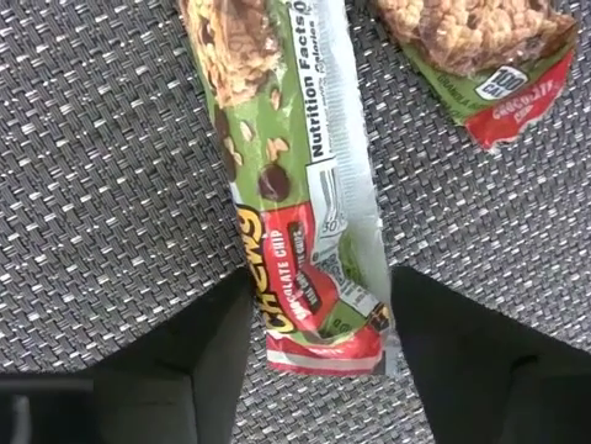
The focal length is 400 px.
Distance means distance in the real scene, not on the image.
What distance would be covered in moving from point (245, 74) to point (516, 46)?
59 mm

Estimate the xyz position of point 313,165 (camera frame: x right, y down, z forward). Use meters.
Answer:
(0.004, -0.012, 0.088)

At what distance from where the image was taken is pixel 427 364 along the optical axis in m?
0.086

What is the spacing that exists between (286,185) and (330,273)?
0.024 m

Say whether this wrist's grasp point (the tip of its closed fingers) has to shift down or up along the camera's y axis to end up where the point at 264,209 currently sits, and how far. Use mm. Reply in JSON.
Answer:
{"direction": "up", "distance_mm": 20}

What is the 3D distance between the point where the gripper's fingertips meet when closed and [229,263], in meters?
0.029

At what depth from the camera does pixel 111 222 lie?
0.104 m

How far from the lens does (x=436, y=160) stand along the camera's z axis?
115 mm

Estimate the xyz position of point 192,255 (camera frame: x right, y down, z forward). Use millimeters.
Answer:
(-28, 9, 109)

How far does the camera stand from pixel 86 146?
100 mm

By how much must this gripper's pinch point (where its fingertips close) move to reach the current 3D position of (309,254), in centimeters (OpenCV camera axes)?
(-0.7, -1.0, -1.7)

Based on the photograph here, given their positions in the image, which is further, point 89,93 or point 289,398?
point 289,398

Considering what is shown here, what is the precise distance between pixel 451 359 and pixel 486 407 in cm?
1.2

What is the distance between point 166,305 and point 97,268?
21mm

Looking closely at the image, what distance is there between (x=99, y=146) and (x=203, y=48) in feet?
0.127

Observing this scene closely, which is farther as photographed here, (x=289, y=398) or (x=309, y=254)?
(x=289, y=398)

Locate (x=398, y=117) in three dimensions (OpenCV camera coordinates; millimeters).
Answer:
(28, -29, 111)

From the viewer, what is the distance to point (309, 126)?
8.6 centimetres

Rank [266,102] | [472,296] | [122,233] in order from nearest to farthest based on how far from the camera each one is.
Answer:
[266,102], [122,233], [472,296]

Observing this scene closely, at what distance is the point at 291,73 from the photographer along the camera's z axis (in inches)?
3.25

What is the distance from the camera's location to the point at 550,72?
0.280 feet

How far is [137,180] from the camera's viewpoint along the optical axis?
0.103 meters

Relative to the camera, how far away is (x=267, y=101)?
0.270 ft

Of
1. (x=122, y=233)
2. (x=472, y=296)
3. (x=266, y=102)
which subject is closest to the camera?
(x=266, y=102)

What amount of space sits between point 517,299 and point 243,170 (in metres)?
0.100

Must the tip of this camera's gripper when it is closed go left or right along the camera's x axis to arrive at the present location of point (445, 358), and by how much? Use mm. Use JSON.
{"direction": "right", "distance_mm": 20}

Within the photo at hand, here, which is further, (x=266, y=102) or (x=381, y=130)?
(x=381, y=130)
